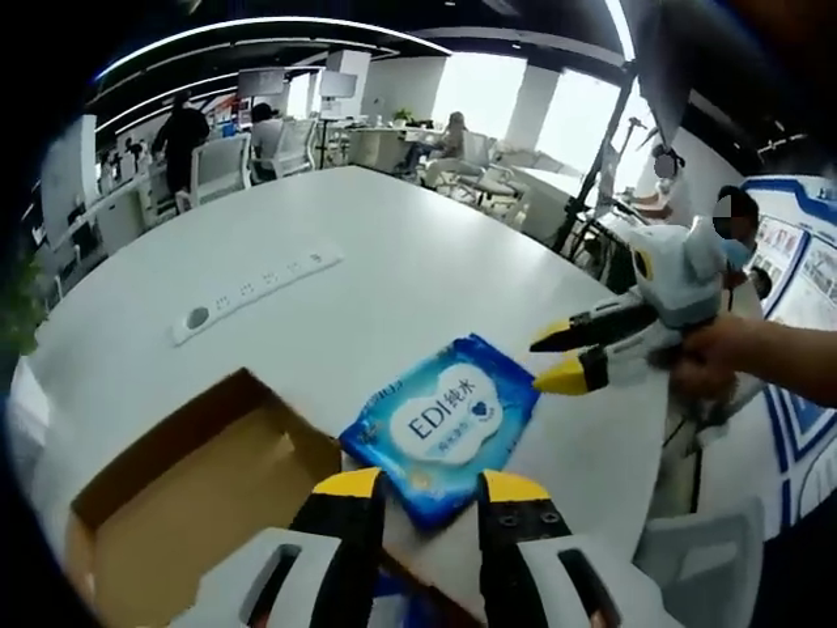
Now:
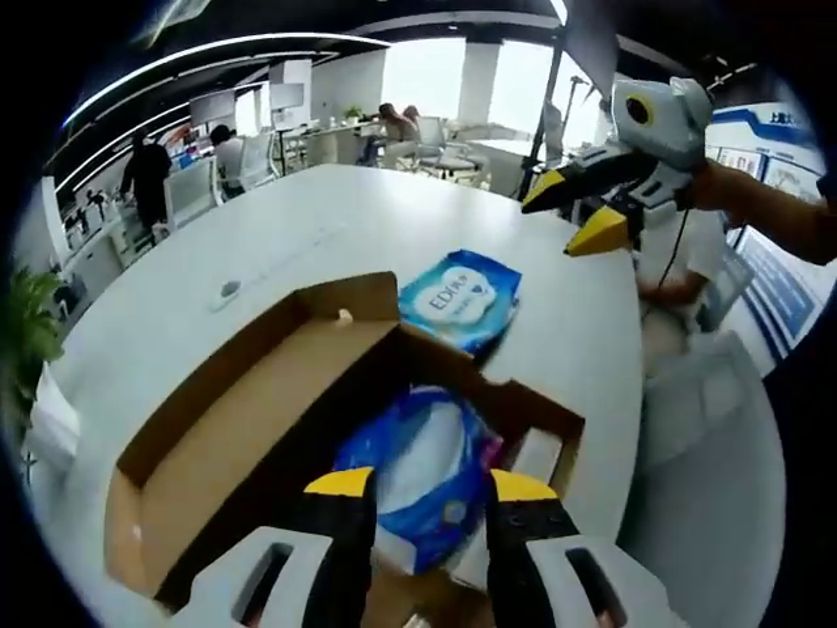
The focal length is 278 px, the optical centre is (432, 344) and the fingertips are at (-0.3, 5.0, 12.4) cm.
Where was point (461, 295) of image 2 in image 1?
[455, 416]
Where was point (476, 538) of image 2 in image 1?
out of view
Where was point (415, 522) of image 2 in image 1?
out of view
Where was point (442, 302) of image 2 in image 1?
[427, 427]
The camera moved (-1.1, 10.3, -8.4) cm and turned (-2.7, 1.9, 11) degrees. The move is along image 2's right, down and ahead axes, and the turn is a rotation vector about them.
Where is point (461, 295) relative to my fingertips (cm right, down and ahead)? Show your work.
Same point in image 1: (455, 416)
Lens distortion: small
Corrected for the turn = (455, 416) rotated by (2.7, -1.9, -11) degrees = (457, 397)
Disparity in y = 397 − 295 = 102 px
Pixels from centre = 397 − 344 = 53 px
Depth = (focal length × move down − pixels from centre × move ahead) ÷ disparity = (278 × 10.3 − 53 × (-8.4)) ÷ 102 = (2863.4 − (-445.2)) ÷ 102 = 3308.6 ÷ 102 = 32.4 cm
Right of the camera = (x − centre x) × depth ÷ focal length = (461 − 432) × 32.4 ÷ 278 = 3.4 cm
Down from the camera = (y − centre y) × depth ÷ focal length = (295 − 344) × 32.4 ÷ 278 = -5.7 cm
Offset = (right, down, depth) − fingertips = (3.4, -5.7, 32.4) − (-0.3, 5.0, 12.4) = (3.7, -10.7, 20.0) cm
Between the fingers? no
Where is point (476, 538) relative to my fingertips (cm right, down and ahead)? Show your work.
Same point in image 1: out of view, so can't triangulate
Depth ≈ 13.2 cm
Right of the camera ≈ 2.6 cm
Down from the camera ≈ 11.3 cm
Offset = (right, down, depth) − fingertips = (2.6, 11.3, 13.2) − (-0.3, 5.0, 12.4) = (2.9, 6.3, 0.8) cm
Between the fingers? no
